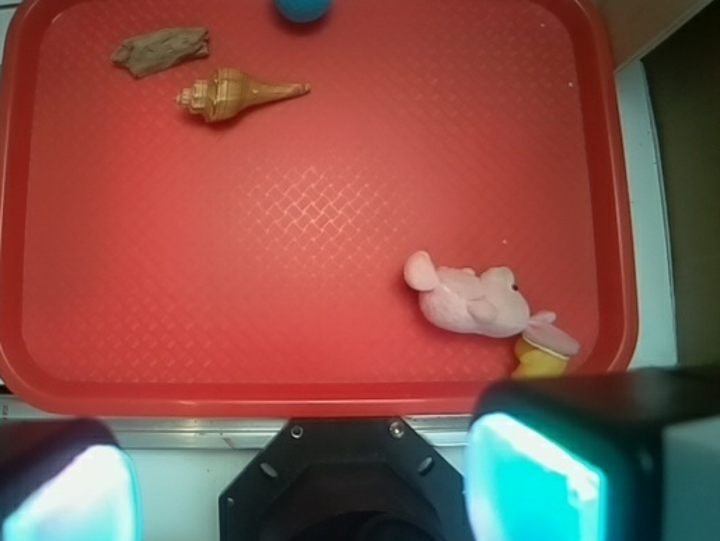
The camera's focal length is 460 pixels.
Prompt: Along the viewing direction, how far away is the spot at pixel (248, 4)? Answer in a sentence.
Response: Its depth is about 13.0 in.

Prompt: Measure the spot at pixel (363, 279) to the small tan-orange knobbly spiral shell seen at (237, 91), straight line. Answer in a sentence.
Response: They're about 6.0 in apart.

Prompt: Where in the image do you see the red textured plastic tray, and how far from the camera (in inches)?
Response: (301, 349), 12.1 in

